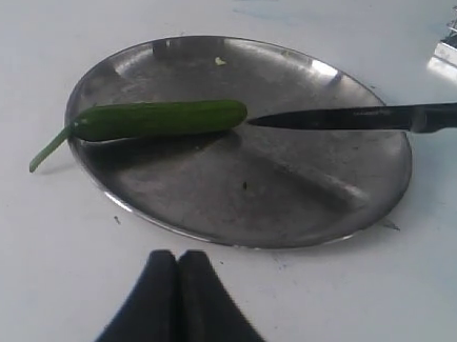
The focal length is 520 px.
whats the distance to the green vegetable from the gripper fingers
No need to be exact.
About 0.23 m.
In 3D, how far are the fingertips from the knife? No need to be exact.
That's about 0.25 m.
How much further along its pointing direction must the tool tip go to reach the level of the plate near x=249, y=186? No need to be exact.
The plate is 0.21 m ahead.
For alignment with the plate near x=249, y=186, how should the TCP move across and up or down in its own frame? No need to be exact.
It's 0.05 m to the right and 0.07 m down in the gripper's frame.
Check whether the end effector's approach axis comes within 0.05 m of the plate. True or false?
false
